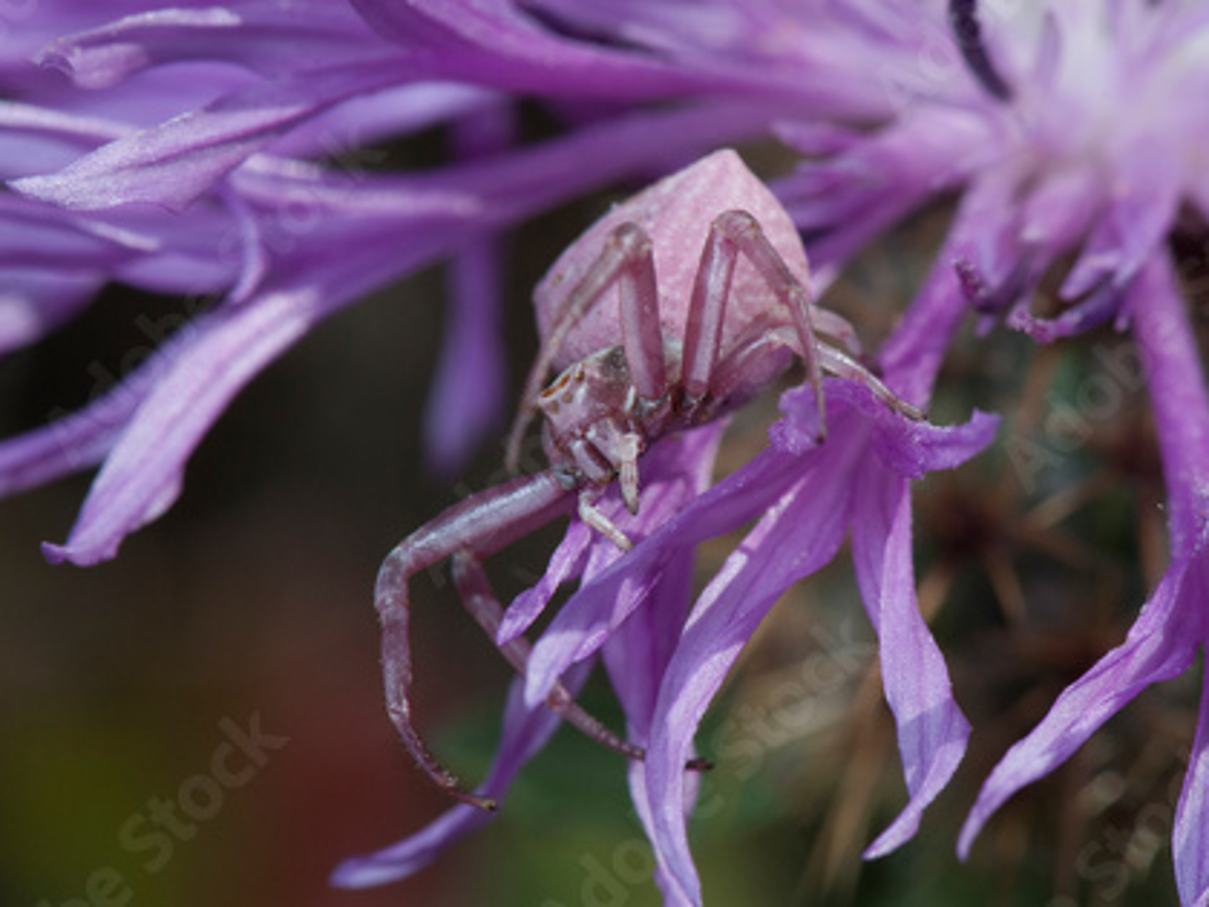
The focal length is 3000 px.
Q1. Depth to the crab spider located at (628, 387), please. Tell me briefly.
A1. I'd say 5.4 centimetres.

